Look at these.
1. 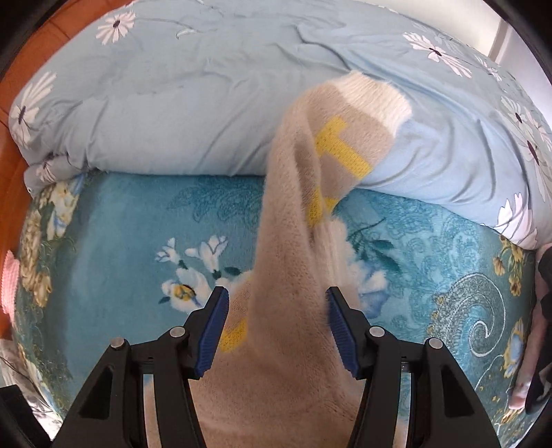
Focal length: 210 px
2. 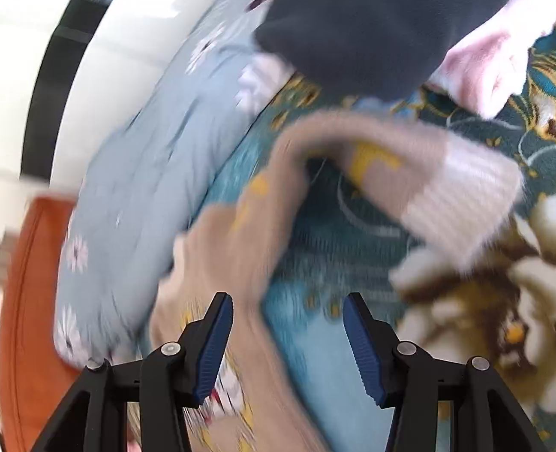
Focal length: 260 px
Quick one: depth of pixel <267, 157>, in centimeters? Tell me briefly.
About 30.3 cm from the camera.
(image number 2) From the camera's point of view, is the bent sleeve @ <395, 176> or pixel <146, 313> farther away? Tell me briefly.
Pixel <146, 313>, by depth.
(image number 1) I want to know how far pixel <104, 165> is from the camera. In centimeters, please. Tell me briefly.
That's 23.2 cm.
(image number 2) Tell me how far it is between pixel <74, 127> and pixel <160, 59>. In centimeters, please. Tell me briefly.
68.0 cm
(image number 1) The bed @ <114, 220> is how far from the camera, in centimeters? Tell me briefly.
About 23.3 cm from the camera.
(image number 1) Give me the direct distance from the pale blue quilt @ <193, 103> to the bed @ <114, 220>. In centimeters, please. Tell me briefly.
approx 19.0 cm
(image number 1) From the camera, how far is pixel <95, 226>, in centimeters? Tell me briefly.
Looks like 23.7 cm.
